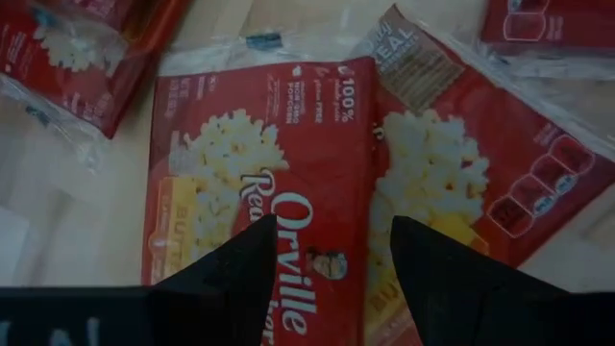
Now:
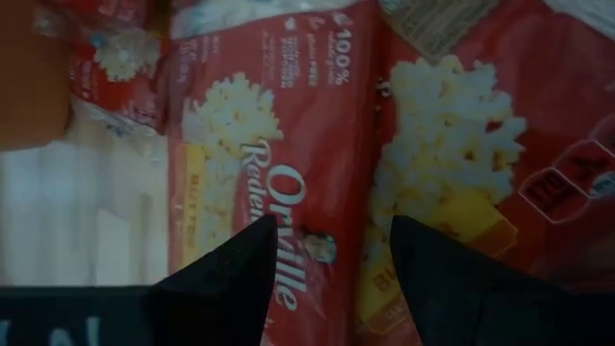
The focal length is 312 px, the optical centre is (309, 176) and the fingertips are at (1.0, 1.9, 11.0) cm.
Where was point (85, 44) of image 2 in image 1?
[24, 15]
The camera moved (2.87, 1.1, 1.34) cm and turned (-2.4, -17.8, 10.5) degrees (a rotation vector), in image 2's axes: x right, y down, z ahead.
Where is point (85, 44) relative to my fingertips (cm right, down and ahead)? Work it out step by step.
Same point in image 1: (24, 15)
Lens distortion: small
Without the rotation = (24, 15) rotated by (2.4, 17.8, -10.5) degrees = (143, 70)
Disparity in x = 143 - 85 = 58 px
Pixels from centre = 143 - 309 = -166 px
Depth = (focal length · move right - pixels from centre · move ahead) / disparity = (312 · 2.87 - (-166) · 1.34) / 58 = (895.44 - (-222.44)) / 58 = 1117.88 / 58 = 19.3 cm
Right of the camera ≈ -14.1 cm
Down from the camera ≈ -8.3 cm
Offset = (right, down, depth) - fingertips = (-14.1, -8.3, 19.3) - (1.0, 1.9, 11.0) = (-15.1, -10.2, 8.3) cm
Is that point where the fingertips would close? no
